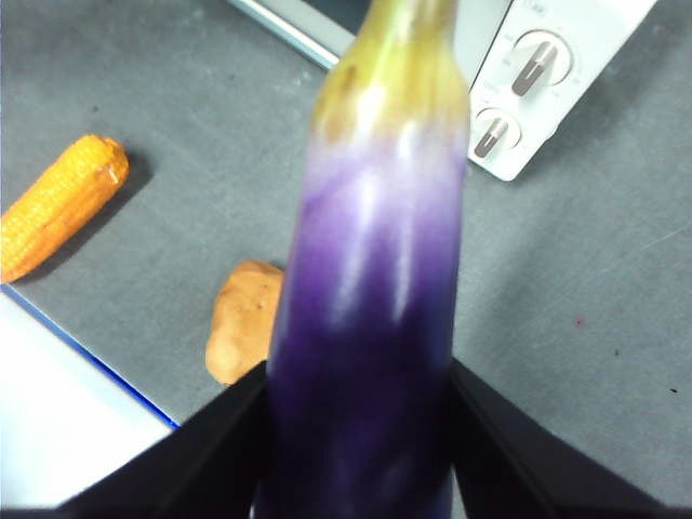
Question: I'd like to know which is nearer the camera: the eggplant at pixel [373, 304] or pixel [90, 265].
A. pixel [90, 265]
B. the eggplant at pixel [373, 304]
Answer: B

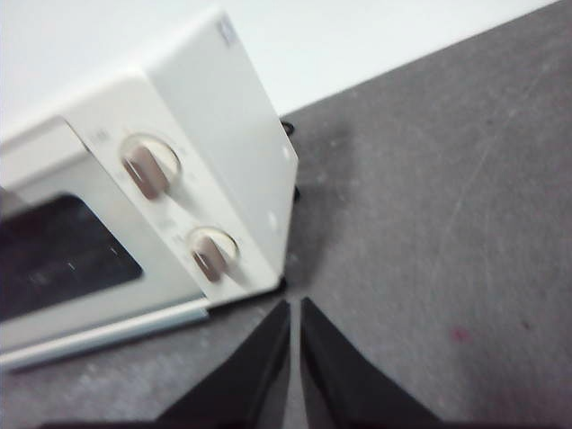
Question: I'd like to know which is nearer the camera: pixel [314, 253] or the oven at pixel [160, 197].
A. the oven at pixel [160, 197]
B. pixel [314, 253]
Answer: A

